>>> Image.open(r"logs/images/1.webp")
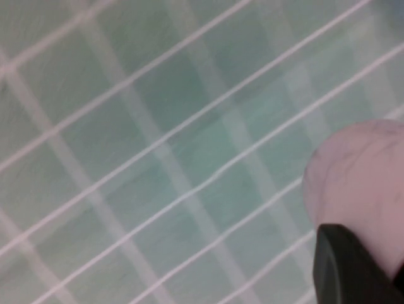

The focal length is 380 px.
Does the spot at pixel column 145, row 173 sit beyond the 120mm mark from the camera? yes
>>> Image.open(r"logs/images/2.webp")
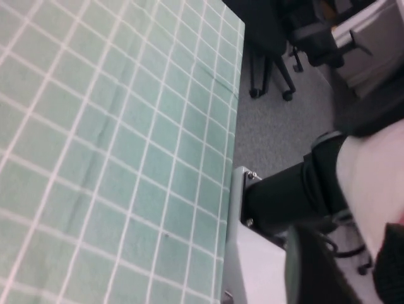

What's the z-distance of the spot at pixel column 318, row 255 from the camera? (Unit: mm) about 93mm
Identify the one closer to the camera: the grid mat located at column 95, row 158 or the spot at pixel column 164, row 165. the grid mat located at column 95, row 158
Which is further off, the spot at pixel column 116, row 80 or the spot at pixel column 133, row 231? the spot at pixel column 116, row 80
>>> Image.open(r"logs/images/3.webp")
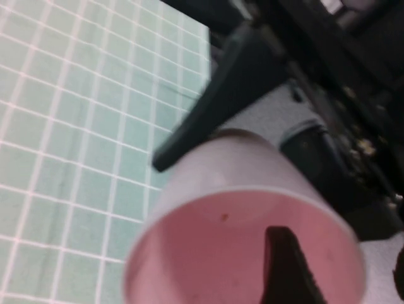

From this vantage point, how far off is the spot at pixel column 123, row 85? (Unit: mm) about 418mm
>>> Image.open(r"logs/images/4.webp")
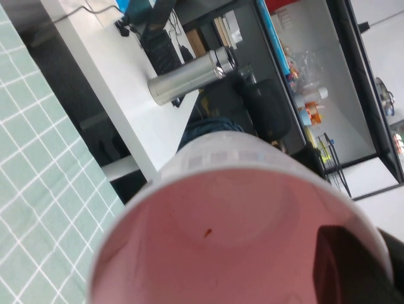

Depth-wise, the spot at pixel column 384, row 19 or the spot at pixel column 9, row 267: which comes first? the spot at pixel column 9, row 267
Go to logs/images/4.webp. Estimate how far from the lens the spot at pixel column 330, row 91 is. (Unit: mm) about 2408mm
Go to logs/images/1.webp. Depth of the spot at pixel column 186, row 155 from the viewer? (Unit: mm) about 280mm
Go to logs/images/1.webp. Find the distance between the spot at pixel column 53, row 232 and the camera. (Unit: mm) about 270mm
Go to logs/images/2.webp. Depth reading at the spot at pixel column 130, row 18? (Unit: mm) about 411mm
